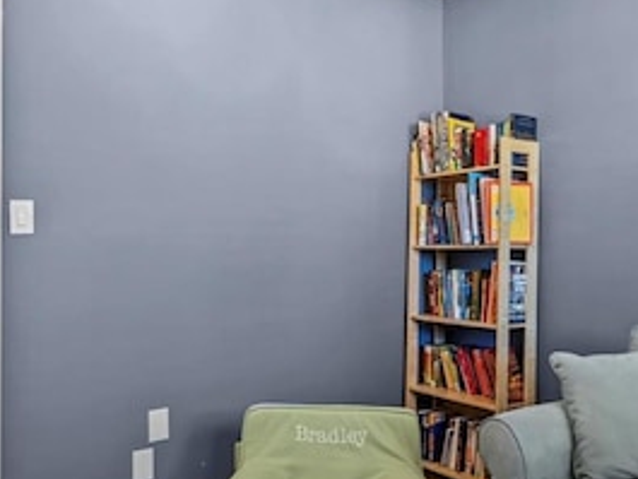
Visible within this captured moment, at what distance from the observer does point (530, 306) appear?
130 inches

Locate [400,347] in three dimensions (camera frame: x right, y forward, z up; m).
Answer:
(0.43, 3.80, -0.55)

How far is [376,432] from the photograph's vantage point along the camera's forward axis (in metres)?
2.74

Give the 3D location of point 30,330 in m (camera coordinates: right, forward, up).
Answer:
(-1.05, 2.81, -0.33)

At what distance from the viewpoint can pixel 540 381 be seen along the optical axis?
333cm

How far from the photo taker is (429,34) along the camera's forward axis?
3.89 meters

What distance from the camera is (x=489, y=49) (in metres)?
3.62

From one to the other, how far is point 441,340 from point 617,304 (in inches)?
39.8

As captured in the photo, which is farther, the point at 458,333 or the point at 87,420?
the point at 458,333

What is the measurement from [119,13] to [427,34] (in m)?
1.65

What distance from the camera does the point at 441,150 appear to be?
3565mm

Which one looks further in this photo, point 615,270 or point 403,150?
point 403,150

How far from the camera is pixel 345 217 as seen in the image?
3.60 meters

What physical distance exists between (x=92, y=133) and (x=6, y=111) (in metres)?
0.32

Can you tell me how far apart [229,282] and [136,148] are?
70 cm

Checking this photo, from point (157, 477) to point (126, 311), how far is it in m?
0.70

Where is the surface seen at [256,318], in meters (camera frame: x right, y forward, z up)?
(-0.27, 3.34, -0.35)

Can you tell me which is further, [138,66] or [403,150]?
[403,150]

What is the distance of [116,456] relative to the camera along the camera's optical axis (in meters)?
3.00

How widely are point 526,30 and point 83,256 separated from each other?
7.26 feet

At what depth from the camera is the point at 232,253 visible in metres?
3.27
